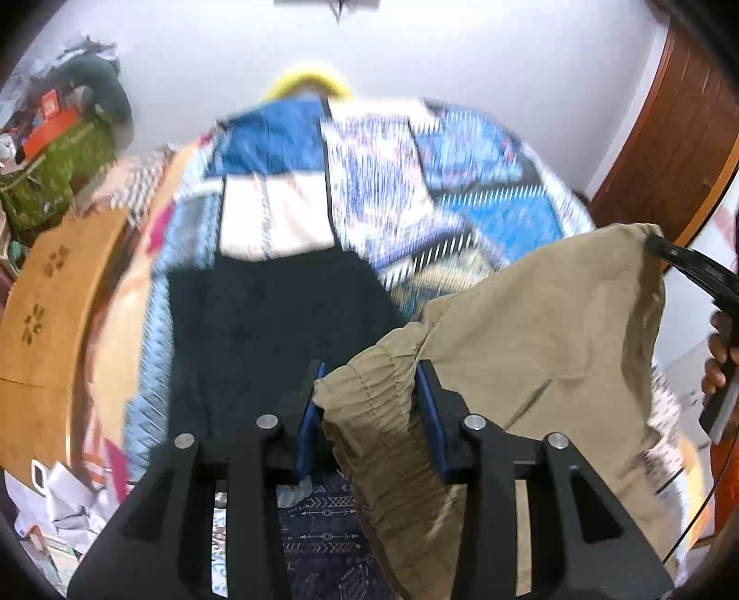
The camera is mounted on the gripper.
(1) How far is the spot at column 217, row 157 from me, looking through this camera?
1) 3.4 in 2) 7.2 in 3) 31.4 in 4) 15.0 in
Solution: 4)
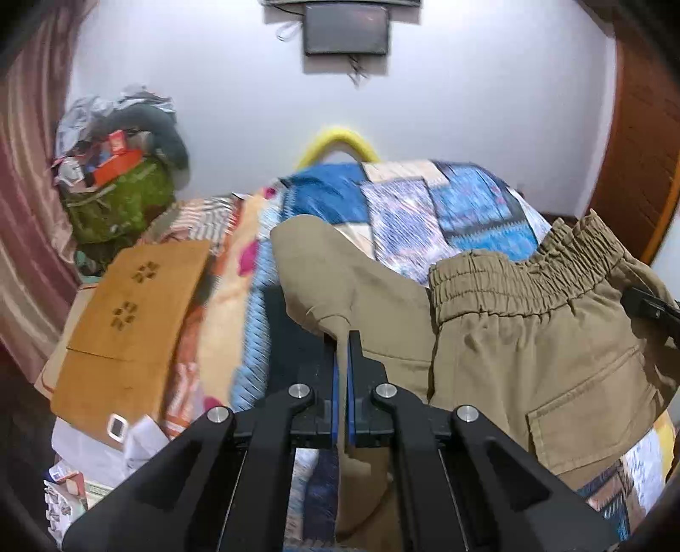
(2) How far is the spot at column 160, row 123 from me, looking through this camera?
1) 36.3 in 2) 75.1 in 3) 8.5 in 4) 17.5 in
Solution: 1)
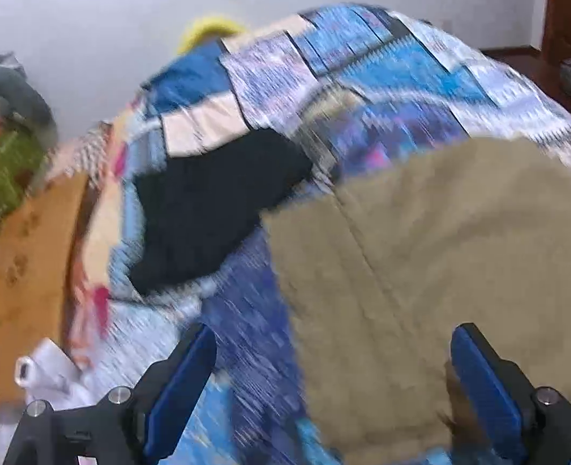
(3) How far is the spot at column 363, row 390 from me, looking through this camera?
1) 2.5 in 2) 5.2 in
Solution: 2)
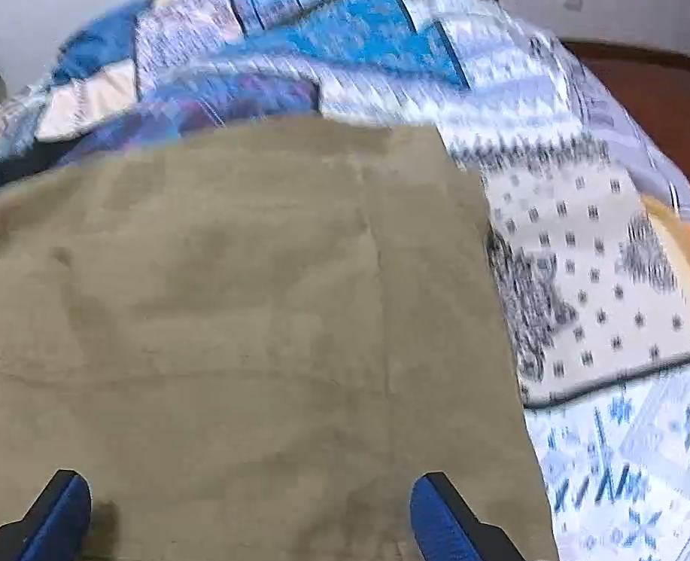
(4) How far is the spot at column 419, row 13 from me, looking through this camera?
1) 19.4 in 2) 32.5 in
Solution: 1)
